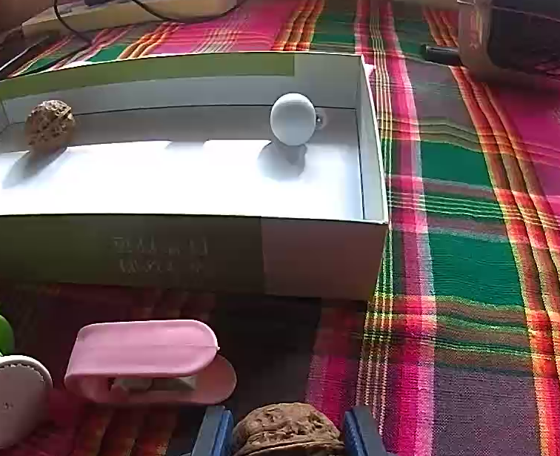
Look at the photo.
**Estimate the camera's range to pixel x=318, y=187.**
From where the picture was taken, pixel x=318, y=187 is about 0.20 m away.

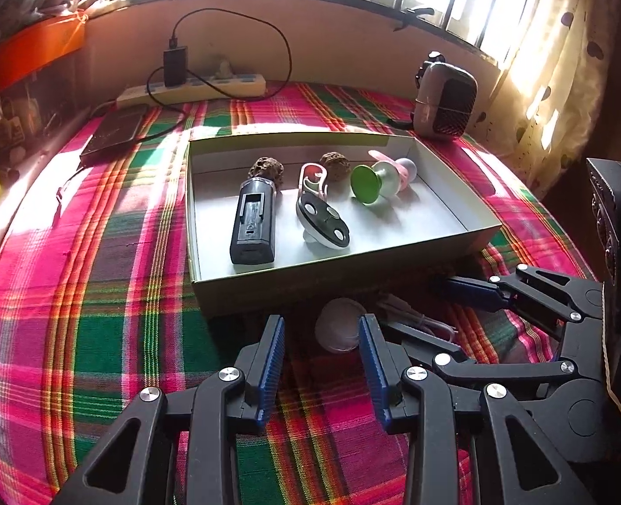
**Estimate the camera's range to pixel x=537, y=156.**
From where the picture was taken, pixel x=537, y=156 is about 0.57 m away.

